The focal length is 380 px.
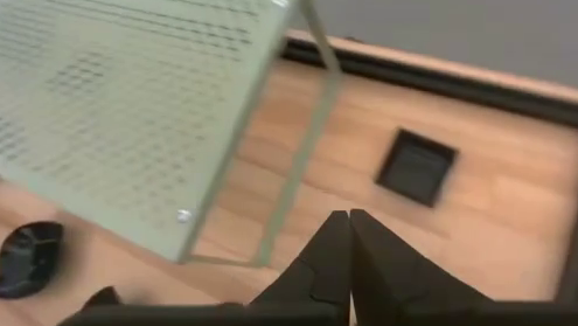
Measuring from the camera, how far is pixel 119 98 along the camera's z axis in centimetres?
30.5

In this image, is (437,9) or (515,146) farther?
(437,9)

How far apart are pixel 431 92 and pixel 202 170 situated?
24.9 cm

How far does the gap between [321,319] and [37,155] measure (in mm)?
344

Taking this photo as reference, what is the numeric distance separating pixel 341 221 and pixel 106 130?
259 mm

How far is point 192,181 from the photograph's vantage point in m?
0.26

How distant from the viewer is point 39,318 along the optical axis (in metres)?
0.45

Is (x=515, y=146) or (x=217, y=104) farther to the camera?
(x=515, y=146)

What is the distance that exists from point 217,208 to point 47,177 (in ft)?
0.54

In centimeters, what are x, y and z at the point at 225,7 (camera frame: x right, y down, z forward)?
(-4.9, -12.2, 29.9)

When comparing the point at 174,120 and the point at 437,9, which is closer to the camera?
the point at 174,120

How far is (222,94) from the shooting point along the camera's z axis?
0.903ft

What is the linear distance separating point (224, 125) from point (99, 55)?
145 millimetres

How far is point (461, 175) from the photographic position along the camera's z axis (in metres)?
0.35

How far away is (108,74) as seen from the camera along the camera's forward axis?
0.32 m

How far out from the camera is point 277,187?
0.40 m

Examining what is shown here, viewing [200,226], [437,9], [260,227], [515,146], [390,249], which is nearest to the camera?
[390,249]

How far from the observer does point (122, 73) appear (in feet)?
1.03

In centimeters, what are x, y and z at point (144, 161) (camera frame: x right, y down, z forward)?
(-10.3, -0.1, 27.8)

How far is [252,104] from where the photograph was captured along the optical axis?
27.2 centimetres

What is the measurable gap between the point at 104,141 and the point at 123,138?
0.02m

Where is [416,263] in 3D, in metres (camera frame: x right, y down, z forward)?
(0.024, 0.019, 0.071)

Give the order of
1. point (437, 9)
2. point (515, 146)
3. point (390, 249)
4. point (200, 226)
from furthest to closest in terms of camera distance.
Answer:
point (437, 9), point (515, 146), point (200, 226), point (390, 249)
